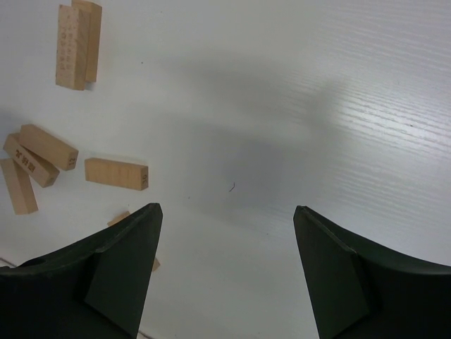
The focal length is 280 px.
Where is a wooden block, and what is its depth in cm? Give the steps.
Location: (41, 143)
Edge pixels: (20, 131), (75, 163)
Apparent span = √((75 - 20)² + (163 - 131)²) = 64 px
True span ≈ 7.9 cm
Distance = focal length · true span / apparent span = 280 · 7.9 / 64 = 34.6 cm
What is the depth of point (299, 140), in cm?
24.7
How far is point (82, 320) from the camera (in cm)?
7.1
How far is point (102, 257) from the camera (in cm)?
8.2
